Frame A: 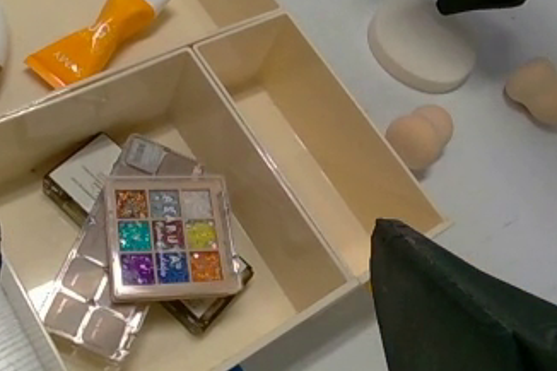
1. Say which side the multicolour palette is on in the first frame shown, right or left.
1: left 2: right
1
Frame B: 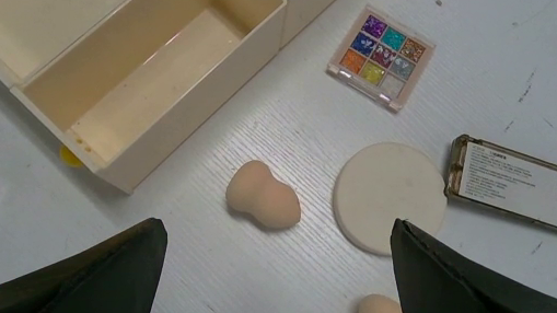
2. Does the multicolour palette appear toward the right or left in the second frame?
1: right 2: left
1
